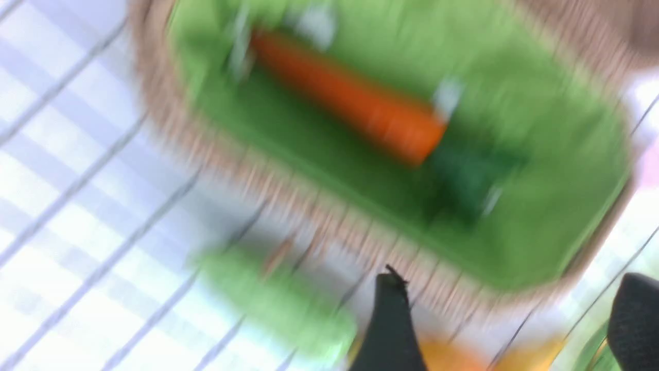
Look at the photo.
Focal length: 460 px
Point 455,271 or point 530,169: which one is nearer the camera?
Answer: Point 455,271
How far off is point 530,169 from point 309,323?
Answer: Approx. 17.5 centimetres
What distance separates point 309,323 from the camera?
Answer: Approx. 31.5 centimetres
